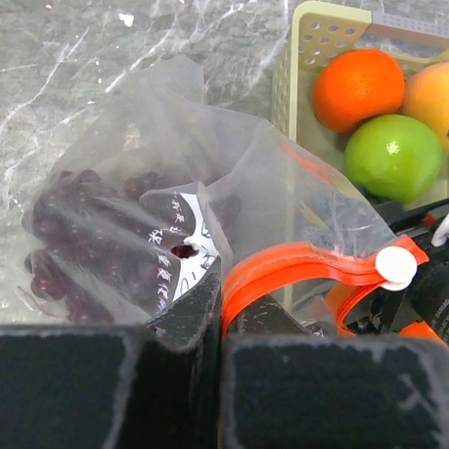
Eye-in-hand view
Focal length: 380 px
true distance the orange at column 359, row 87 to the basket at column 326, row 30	5.2 centimeters
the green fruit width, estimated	7.5 centimeters
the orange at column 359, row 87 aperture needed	5.5 centimeters
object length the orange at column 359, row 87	7.8 centimeters
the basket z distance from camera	30.3 centimeters
